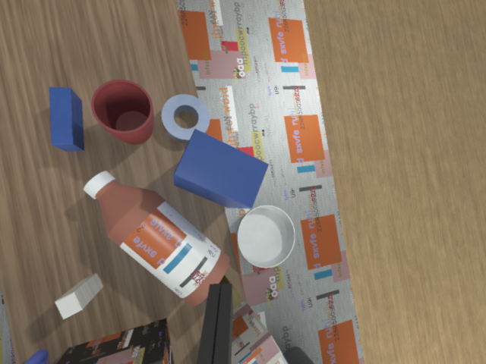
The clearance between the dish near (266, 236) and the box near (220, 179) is 0.8 inches.
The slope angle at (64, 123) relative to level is 0°.
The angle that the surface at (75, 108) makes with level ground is 90°.
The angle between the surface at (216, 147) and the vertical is 90°.
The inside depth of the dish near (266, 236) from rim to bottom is 0.7 inches.
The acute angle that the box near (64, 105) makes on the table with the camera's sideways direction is 84°.
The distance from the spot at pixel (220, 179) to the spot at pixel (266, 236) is 6.0 inches.
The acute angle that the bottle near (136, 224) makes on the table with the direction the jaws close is 43°.
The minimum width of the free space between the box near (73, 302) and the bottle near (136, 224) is 1.8 inches.
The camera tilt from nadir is 17°.
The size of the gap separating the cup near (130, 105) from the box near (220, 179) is 1.9 inches.
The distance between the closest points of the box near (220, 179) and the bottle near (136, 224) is 0.8 inches.
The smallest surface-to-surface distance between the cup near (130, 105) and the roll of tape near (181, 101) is 0.4 inches.
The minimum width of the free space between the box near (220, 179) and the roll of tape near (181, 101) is 0.6 inches.
